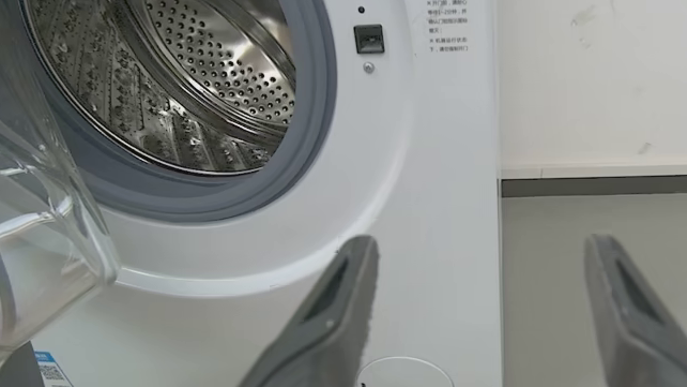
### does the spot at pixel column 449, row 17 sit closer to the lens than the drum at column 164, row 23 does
yes

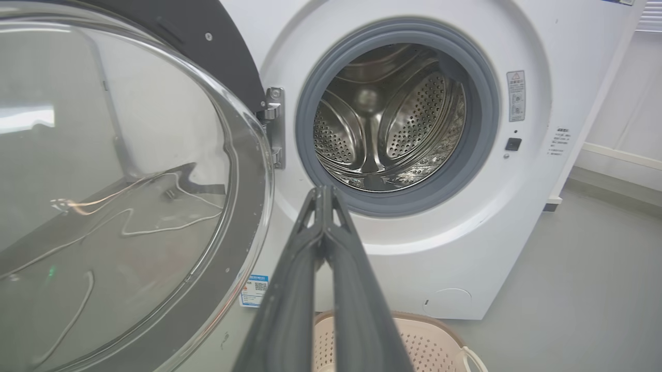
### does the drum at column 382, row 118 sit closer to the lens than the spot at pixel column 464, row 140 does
no

